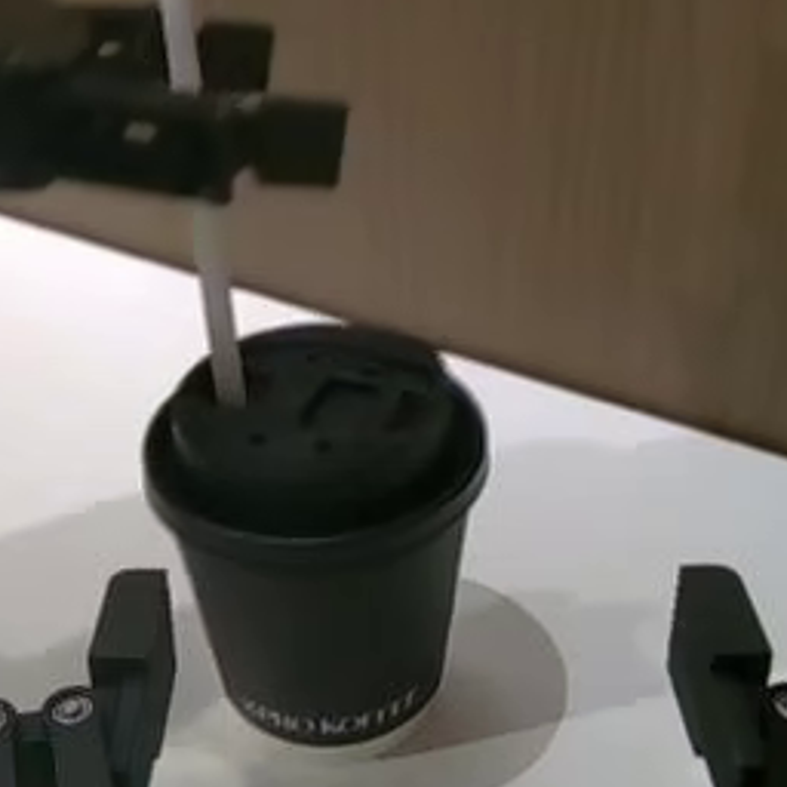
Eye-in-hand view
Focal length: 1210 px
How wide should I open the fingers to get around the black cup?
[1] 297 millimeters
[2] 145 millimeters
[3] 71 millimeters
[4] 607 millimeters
3

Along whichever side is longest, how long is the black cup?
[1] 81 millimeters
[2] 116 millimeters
2

